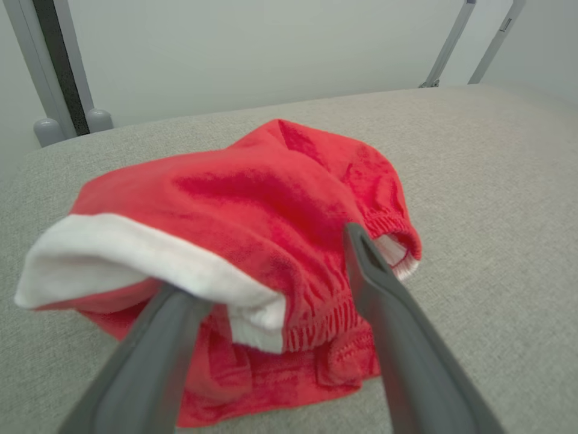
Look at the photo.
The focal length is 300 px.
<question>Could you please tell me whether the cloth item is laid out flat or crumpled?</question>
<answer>It is crumpled in a loose heap.</answer>
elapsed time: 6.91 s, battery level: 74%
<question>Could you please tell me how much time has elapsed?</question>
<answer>The elapsed time is 6.91 s.</answer>
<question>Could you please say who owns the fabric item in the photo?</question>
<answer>Sorry, the photo can't tell me that.</answer>
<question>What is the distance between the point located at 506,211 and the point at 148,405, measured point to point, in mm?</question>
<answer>325 mm</answer>
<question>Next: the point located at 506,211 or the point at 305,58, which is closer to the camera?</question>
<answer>The point located at 506,211</answer>
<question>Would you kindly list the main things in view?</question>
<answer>Red and white cloth, grey surface, gripper fingers, pale wall, metal strips</answer>
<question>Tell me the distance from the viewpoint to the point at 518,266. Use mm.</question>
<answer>232 mm</answer>
